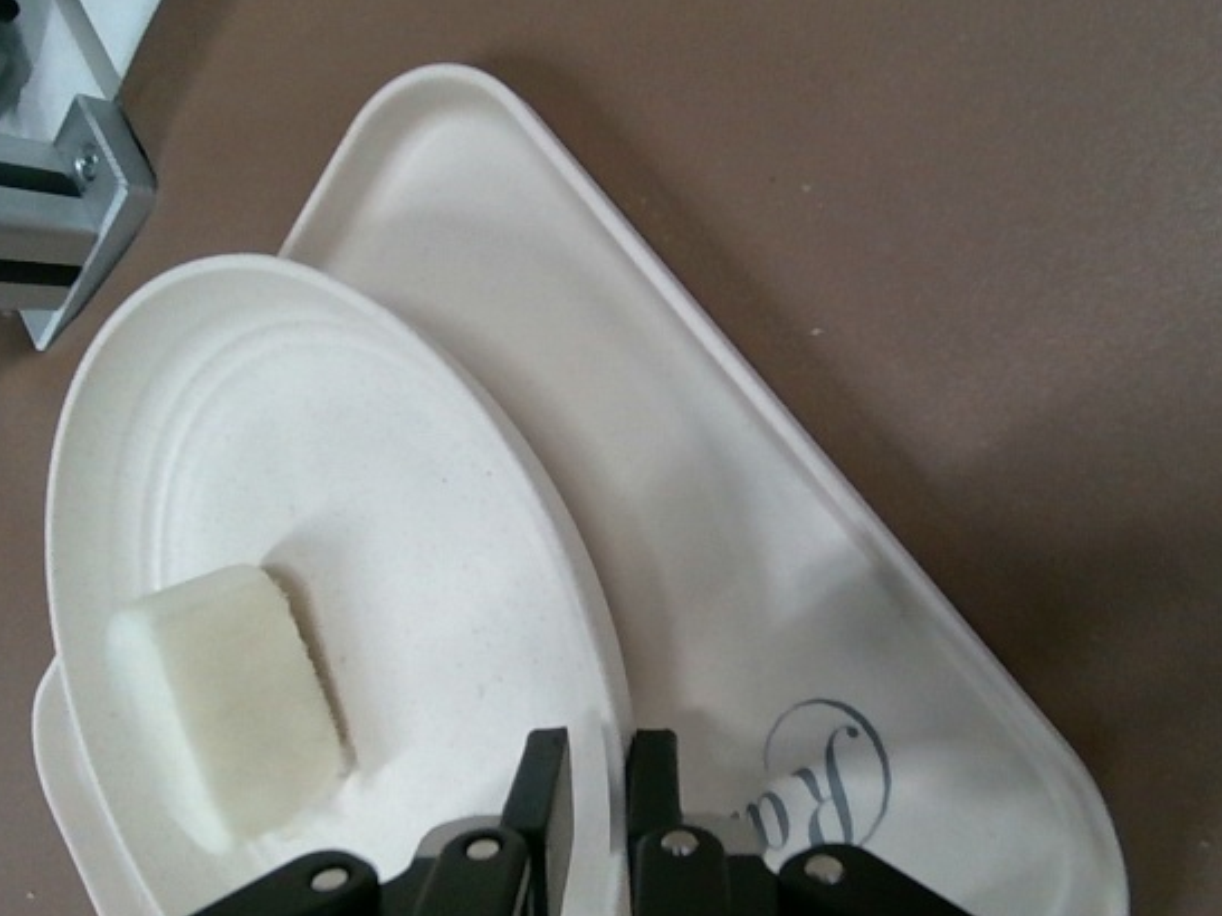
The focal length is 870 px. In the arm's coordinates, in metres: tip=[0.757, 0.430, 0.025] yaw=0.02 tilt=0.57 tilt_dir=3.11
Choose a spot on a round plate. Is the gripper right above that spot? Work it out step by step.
Round plate: at (255, 416)
Going straight down, the gripper lands at: (656, 741)
Error right in the image ≈ -0.119 m
Error up in the image ≈ 0.068 m
Image right, in the arm's axes = (cos(yaw), sin(yaw)) = (cos(0.02), sin(0.02)) = (1.000, 0.020)
Image up, in the arm's axes = (-sin(yaw), cos(yaw)) = (-0.020, 1.000)
Move = error right × image right + error up × image up = -0.119 × (1.000, 0.020) + 0.068 × (-0.020, 1.000) = (-0.120, 0.066) m
New position = tip + move = (0.757, 0.430) + (-0.120, 0.066) = (0.637, 0.496) m
Distance to move = √((-0.120)² + 0.066²) = 0.137 m
Lined up (within 0.02 m)? 0.137 ≥ 0.02, so no
